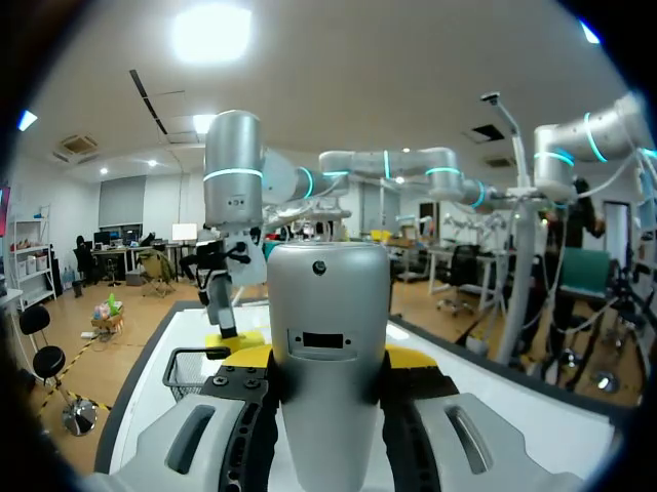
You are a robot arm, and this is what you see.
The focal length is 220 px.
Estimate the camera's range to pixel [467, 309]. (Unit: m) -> Maybe 2.519 metres.
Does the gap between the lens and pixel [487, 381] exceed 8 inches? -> yes
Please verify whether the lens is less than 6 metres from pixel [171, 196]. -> yes
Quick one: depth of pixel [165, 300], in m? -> 2.531 metres or so.
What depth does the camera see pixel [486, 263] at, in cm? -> About 234.5 centimetres.
